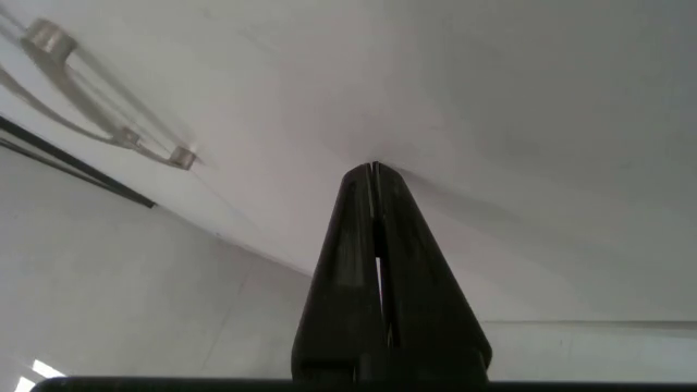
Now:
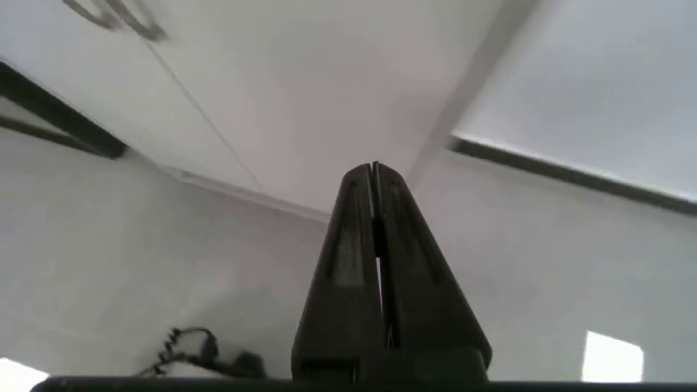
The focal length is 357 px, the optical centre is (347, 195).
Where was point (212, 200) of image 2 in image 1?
[247, 262]
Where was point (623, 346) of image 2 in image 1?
out of view
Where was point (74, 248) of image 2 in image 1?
[101, 301]
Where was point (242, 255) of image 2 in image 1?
[273, 327]
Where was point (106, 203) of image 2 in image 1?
[139, 254]
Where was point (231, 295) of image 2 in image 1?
[257, 373]
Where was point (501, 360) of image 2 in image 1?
out of view
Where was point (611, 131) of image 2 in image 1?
out of view
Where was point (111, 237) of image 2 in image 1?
[139, 293]
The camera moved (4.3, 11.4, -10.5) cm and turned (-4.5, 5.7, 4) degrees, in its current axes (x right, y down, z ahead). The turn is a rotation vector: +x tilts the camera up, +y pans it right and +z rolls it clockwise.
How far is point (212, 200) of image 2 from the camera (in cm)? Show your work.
In image 1: (247, 262)
Lens distortion: small
Corrected for the turn = (247, 262) rotated by (4.5, -5.7, -4) degrees = (213, 243)
Disparity in y = 243 − 200 = 43 px
Pixels from centre = 243 − 195 = 48 px
Depth = (focal length × move down − pixels from centre × move ahead) / disparity = (357 × 11.4 − 48 × (-10.5)) / 43 = (4069.8 − (-504)) / 43 = 4573.8 / 43 = 106.4 cm
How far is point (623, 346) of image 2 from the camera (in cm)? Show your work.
In image 1: out of view, so can't triangulate
Depth by eye ≈ 96.2 cm
